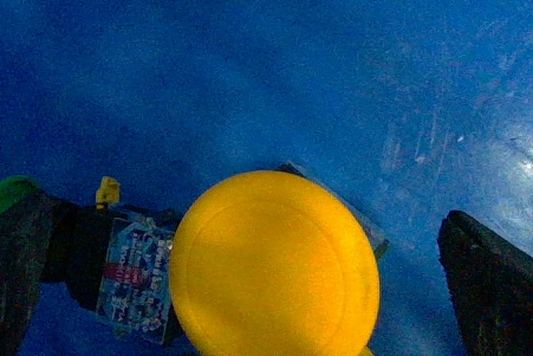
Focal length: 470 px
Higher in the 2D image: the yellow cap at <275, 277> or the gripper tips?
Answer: the gripper tips
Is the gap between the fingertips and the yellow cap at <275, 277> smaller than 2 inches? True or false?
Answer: true
